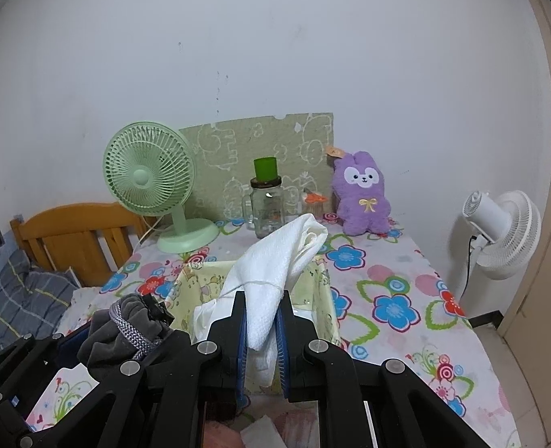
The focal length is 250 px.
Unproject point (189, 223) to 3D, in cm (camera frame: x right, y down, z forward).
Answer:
(-24.1, -0.2, 66.9)

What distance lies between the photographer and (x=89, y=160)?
0.649 meters

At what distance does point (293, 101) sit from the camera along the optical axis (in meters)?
0.591

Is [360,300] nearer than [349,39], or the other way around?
[360,300]

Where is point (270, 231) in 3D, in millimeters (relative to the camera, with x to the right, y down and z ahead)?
(-13, 17, 583)

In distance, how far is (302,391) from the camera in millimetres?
63

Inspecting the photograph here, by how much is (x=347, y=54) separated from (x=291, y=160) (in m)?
0.340

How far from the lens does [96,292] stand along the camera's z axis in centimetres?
55.0

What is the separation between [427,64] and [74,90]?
3.650ft

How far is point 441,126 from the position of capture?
0.585m

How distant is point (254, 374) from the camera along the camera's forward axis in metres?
0.105

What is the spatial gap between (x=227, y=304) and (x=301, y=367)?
0.069 meters

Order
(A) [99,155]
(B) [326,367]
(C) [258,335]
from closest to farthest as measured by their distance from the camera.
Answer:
(B) [326,367] → (C) [258,335] → (A) [99,155]

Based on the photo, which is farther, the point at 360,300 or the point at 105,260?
the point at 105,260

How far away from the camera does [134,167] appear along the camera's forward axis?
436mm

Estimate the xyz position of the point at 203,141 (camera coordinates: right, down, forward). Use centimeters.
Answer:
(-19.5, -23.0, 64.1)

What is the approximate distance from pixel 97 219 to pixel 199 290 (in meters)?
0.636

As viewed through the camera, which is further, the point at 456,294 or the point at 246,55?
the point at 456,294

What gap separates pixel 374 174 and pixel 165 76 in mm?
622

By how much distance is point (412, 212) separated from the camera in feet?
2.304

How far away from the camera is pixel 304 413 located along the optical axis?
216mm

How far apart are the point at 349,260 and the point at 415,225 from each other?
15.56 inches

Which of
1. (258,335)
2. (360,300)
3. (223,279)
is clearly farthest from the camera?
(360,300)
